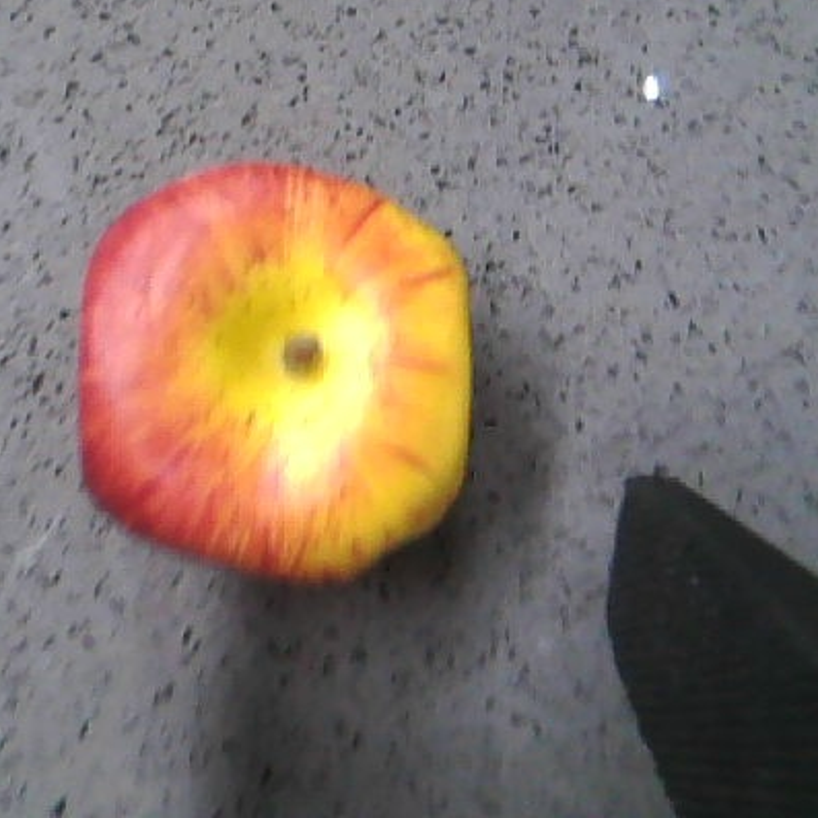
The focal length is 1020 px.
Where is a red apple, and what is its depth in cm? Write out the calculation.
Location: (275, 338)
Endpoints: (266, 574), (284, 164)
Size in the image = √((284 - 266)² + (574 - 164)²) = 410 px
Actual size ≈ 6.3 cm
Depth = focal length × actual size / size in the image = 1020 × 6.3 / 410 = 15.7 cm
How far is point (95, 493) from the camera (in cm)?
15.5
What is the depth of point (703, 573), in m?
0.09
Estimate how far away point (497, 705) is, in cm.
20.6
